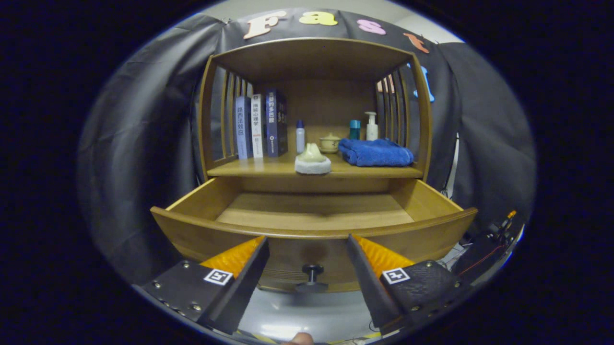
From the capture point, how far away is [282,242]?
14.0 centimetres

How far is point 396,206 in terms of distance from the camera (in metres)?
0.382

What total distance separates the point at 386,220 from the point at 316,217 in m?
0.168

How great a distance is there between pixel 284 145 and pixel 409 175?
1.455ft

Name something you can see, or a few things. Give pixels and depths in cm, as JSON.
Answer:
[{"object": "little lidded cup", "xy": [330, 143], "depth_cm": 52.0}, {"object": "countertop", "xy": [240, 168], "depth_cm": 35.3}, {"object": "white pump bottle", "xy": [371, 126], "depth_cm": 51.2}]

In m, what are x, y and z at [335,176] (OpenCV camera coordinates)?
(0.049, -0.006, 0.313)

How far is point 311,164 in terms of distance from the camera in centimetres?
29.4

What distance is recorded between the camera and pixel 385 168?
1.092ft

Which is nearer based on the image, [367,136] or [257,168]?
[257,168]

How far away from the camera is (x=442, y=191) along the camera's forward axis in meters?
0.819

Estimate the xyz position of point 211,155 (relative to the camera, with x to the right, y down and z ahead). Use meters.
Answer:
(-0.254, -0.067, 0.341)

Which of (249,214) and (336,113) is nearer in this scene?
(249,214)

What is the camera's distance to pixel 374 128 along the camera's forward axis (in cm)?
51.0

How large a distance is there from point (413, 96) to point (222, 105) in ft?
2.803

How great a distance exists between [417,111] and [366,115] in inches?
13.05

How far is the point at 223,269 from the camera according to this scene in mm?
75

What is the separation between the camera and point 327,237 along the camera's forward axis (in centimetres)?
13.8
